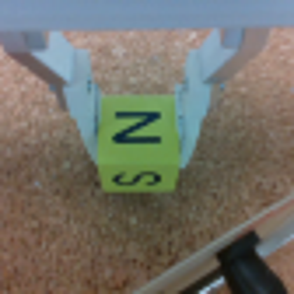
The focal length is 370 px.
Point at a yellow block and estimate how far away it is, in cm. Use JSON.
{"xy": [138, 148], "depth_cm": 16.5}
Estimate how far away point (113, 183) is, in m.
0.180
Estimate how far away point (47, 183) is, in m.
0.189
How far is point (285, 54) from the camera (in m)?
0.236
